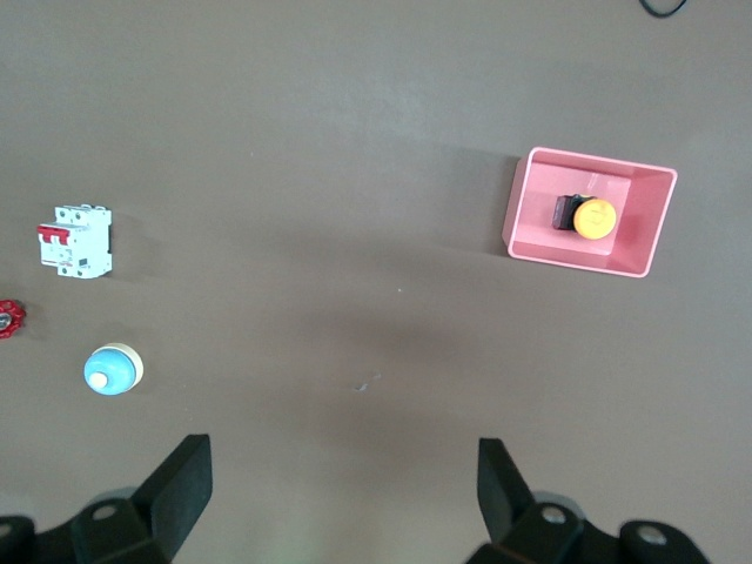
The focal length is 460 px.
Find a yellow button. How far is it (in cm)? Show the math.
Pixel: (596, 214)
Edges: (573, 219), (616, 219)
Size in the image = 616 - 573 = 43 px
Real size: about 4.1 cm
Depth = focal length * real size / size in the image = 460 * 4.1 / 43 = 43.9 cm
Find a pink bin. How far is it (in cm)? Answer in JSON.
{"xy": [638, 188], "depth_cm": 48.7}
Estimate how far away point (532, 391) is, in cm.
56.7
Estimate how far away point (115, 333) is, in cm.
56.9
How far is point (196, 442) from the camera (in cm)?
14.0
